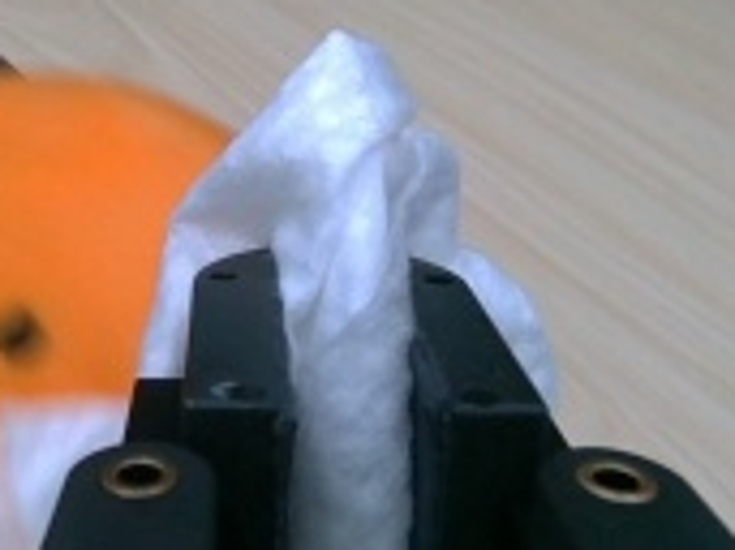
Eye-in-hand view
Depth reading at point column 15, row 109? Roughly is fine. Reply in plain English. The image puts point column 15, row 109 at a depth of 15 cm.
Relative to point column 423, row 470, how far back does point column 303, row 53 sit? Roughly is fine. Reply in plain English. How much farther point column 303, row 53 is than point column 423, row 470 from the camera: 28 cm.
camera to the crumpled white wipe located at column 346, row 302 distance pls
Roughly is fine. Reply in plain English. The crumpled white wipe located at column 346, row 302 lies at roughly 9 cm from the camera.
